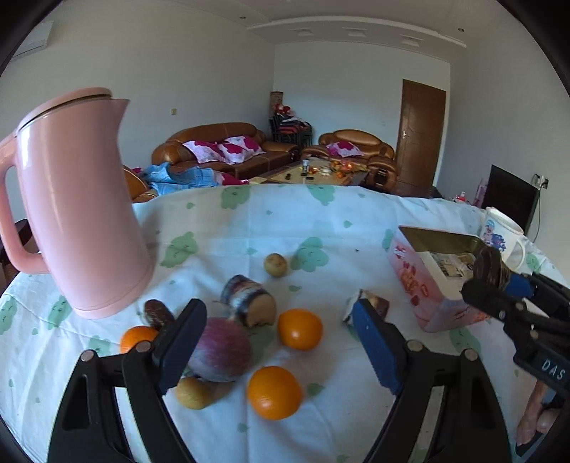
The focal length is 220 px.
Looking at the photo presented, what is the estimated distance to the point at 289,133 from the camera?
3597 millimetres

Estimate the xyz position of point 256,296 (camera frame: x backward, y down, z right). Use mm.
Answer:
(-185, 46, -19)

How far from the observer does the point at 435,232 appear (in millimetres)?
279

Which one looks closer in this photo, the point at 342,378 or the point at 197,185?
the point at 342,378

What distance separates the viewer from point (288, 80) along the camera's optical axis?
360.9 cm

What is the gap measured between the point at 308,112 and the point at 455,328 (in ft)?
15.01

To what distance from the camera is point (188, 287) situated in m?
0.23

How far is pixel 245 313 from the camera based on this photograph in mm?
178

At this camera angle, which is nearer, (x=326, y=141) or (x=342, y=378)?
(x=342, y=378)

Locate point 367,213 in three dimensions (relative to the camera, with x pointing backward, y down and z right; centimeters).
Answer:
(-32.7, -4.8, 14.1)

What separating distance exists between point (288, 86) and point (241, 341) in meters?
4.87

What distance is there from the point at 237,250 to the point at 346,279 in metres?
0.15

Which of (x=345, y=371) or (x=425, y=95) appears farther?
(x=425, y=95)

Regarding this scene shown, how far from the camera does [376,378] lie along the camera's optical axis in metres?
0.14

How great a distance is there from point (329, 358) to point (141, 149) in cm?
269.4

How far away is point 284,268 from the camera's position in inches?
9.84

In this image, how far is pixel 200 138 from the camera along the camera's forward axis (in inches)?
93.86

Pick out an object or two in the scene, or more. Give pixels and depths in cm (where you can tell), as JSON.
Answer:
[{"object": "pink tin box", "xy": [420, 285], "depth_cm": 20.3}, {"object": "small yellowish fruit", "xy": [192, 392], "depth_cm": 11.7}, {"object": "tall pink kettle", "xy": [78, 214]}, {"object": "white mug", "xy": [500, 235]}, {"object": "patterned tablecloth", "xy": [270, 221], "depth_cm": 31.3}, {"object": "purple-red fruit", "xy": [220, 351], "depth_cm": 12.5}]
